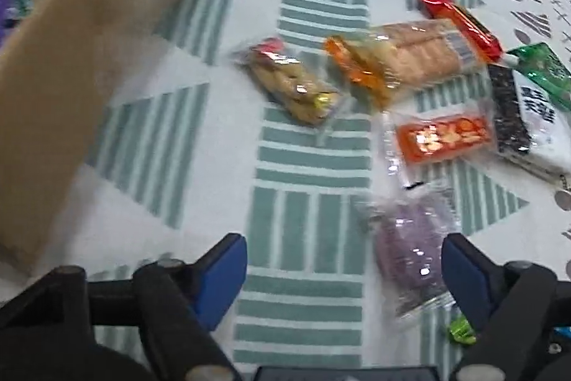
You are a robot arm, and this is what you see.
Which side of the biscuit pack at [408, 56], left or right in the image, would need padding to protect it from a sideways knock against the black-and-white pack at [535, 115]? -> right
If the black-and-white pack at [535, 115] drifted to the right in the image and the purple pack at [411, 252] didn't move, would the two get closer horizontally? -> no
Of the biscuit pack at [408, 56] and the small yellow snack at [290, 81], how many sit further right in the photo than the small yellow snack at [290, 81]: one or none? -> one
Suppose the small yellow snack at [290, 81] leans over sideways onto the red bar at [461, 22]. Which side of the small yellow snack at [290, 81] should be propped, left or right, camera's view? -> right
